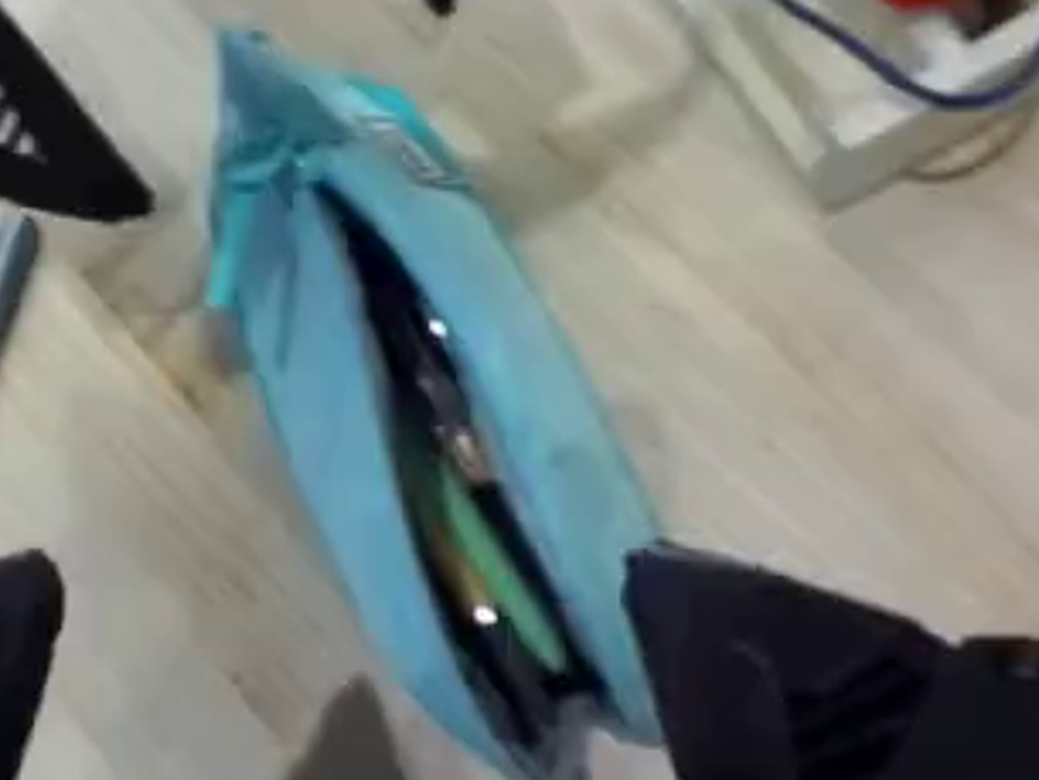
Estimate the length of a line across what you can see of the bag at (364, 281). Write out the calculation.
Physical span ≈ 20.9 cm
Edges: (240, 33), (587, 727)
Span in the image = √((587 - 240)² + (727 - 33)²) = 776 px
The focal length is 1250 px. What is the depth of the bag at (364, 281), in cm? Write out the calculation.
Distance = focal length · physical span / span in the image = 1250 · 20.9 / 776 = 33.7 cm
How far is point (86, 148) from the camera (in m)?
0.34
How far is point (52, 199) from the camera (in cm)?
34.1
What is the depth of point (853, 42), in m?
0.34
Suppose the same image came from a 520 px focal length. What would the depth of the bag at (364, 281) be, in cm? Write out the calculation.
Distance = focal length · physical span / span in the image = 520 · 20.9 / 776 = 14.0 cm
